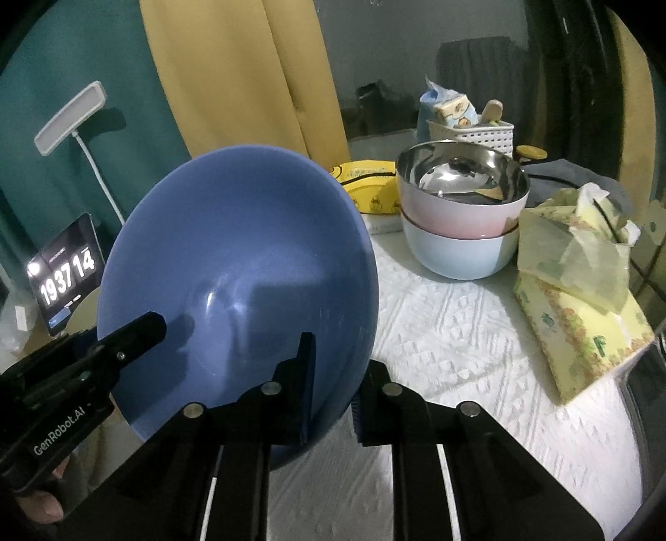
is the camera less than 13 cm away from the point at (397,211)
No
What distance is the point at (327,406) from the camera at, in cm?
8.0 cm
Does the point at (477,237) appear closer to the camera than the point at (219,172) in this picture?
No
Guess how far the point at (326,423) is from the lens. [cm]
7.7 cm
Distance from the point at (232,200) to the point at (477,237), in cm?
17.1 cm
